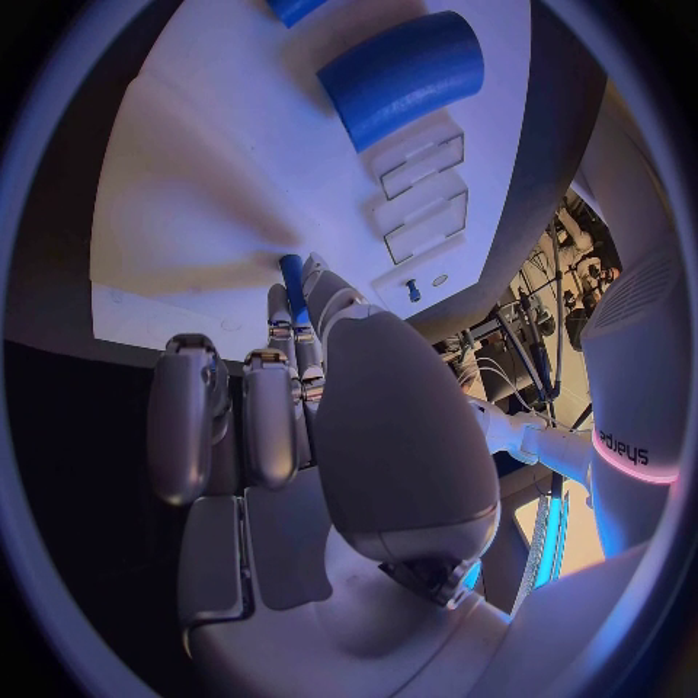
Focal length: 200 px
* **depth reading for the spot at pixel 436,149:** 3.2 in.
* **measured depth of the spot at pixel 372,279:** 8.1 in.
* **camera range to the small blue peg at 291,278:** 5.2 in.
